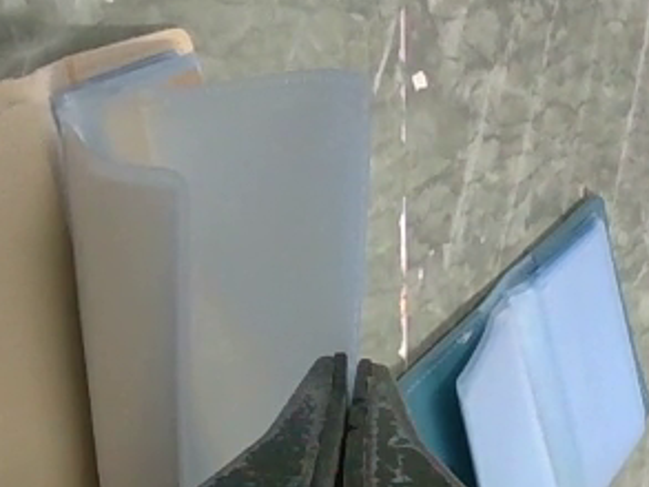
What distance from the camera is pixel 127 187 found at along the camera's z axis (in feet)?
0.593

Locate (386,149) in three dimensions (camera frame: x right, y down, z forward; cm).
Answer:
(1.9, -2.8, 29.1)

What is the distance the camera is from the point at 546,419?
337mm

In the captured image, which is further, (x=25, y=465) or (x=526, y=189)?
(x=526, y=189)

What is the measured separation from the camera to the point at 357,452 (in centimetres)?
10.2

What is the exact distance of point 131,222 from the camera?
0.182 meters

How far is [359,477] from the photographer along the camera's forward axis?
0.311 ft

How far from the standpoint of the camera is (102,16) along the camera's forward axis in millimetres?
218

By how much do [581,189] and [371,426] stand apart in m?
0.291

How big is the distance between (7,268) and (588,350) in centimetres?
23.9

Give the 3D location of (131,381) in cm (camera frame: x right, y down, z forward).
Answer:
(-3.7, 2.7, 18.9)

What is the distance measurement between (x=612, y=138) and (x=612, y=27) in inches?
1.85

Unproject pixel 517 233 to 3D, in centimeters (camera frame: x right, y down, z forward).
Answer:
(7.1, -0.4, 34.4)

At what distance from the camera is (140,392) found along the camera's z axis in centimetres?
18.9

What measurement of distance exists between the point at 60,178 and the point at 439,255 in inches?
5.81

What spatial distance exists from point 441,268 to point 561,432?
0.084m

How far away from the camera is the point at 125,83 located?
0.670 feet

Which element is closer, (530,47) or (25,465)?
(25,465)

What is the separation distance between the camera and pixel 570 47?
1.228 feet

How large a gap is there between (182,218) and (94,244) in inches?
0.81
